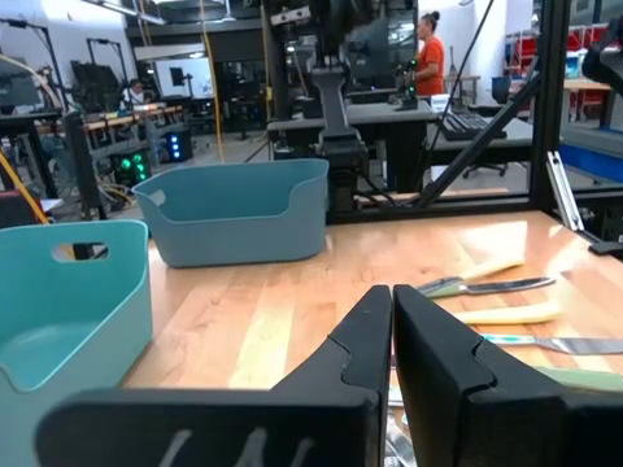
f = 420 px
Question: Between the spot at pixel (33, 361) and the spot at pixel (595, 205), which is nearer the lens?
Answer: The spot at pixel (33, 361).

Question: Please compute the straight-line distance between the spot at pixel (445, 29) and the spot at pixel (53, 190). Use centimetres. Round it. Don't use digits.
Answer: Four hundred twenty centimetres.

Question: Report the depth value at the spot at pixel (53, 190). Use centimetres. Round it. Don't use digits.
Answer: Four hundred sixteen centimetres.

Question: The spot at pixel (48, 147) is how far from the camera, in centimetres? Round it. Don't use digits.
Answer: Four hundred ten centimetres.

